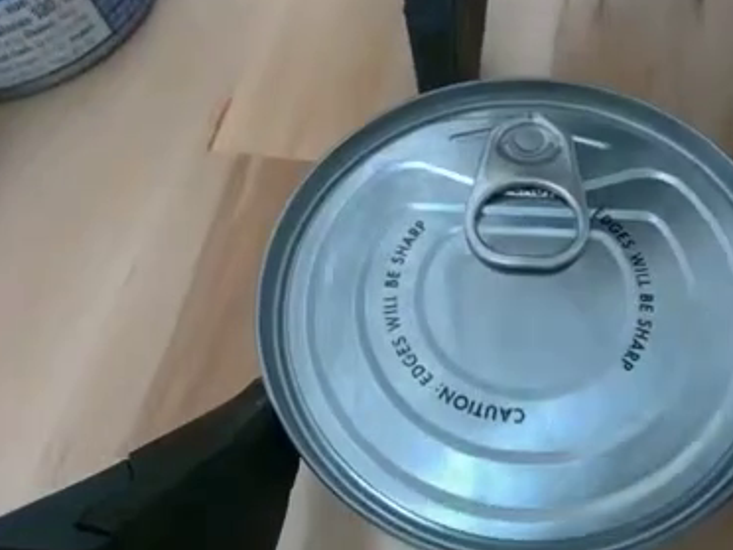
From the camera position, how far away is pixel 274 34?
0.663ft

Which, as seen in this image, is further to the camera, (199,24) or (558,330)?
(199,24)

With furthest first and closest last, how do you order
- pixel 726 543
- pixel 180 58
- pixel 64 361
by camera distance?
pixel 180 58 > pixel 64 361 > pixel 726 543

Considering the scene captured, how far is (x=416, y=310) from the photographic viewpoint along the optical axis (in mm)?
97

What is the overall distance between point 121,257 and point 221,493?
10.4cm

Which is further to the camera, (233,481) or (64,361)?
(64,361)

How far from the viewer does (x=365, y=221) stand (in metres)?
0.104

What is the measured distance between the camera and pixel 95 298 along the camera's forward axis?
0.166 m

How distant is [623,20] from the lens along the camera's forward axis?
179 mm

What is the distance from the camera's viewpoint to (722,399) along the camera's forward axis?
0.083 meters

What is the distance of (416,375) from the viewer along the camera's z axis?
92 millimetres

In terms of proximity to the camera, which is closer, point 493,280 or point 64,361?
point 493,280

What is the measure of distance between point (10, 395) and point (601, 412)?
0.438 feet

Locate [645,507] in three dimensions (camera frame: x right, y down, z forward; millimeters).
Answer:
(36, 30, 77)

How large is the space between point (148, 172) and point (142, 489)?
128 mm

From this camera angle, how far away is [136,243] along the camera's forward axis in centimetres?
17.2

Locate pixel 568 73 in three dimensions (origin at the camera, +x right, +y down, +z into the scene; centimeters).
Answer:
(5.6, -5.6, 17.2)

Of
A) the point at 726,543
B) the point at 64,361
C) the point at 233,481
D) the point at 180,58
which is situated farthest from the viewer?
the point at 180,58

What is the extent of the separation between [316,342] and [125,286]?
8.7 cm

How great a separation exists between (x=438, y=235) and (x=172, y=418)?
78 millimetres

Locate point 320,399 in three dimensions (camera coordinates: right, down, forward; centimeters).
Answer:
(-0.6, 1.7, 9.1)

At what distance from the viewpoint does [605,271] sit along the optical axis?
0.313 ft

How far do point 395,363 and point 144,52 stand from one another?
0.157m
